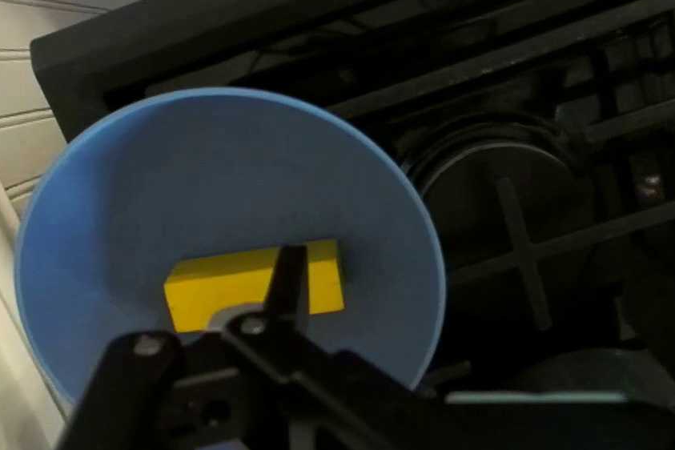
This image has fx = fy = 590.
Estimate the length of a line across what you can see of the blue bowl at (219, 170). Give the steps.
Physical size ≈ 16.3 cm
Edges: (16, 251), (434, 231)
Size in pixels = √((434 - 16)² + (251 - 231)²) = 418 px
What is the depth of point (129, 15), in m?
0.281
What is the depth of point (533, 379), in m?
0.309
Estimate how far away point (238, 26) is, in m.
0.278
